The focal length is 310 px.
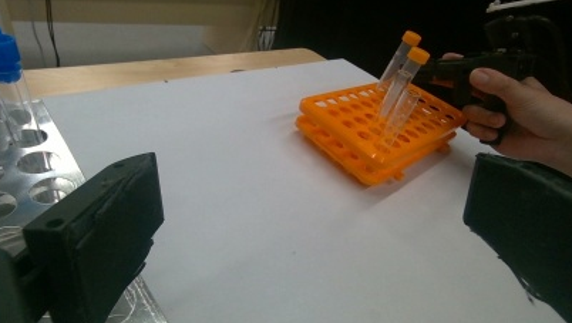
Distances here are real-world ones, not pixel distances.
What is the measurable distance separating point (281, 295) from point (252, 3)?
1833 millimetres

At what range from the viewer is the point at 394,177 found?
0.35m

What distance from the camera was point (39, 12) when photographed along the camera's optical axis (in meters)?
1.17

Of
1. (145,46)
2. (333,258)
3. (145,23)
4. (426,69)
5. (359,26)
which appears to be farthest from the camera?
(145,46)

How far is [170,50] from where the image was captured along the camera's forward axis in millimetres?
2051

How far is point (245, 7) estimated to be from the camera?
1.74 meters

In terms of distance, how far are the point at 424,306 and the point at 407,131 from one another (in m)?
0.20

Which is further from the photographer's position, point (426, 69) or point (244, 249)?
point (426, 69)

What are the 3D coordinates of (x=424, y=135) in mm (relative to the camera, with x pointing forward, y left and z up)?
(364, -162, 30)

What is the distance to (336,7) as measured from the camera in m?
1.37

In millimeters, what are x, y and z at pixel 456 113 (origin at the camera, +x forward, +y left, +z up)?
(440, -241, 69)

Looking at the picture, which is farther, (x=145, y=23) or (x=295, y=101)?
(x=145, y=23)

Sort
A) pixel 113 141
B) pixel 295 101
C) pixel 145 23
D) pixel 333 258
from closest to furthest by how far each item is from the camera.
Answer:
pixel 333 258
pixel 113 141
pixel 295 101
pixel 145 23

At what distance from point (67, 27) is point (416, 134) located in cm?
226.6

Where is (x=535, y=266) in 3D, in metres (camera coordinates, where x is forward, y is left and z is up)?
(0.074, -0.059, -0.025)

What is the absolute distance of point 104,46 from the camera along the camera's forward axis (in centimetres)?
187.4

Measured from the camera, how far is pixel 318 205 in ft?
0.98

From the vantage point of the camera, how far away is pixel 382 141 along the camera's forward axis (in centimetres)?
31.0

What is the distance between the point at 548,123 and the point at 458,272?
0.639 ft

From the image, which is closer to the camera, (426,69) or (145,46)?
(426,69)

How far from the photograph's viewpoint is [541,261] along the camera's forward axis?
0.07m

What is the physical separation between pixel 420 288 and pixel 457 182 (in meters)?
0.19

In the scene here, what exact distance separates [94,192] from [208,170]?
0.23 meters
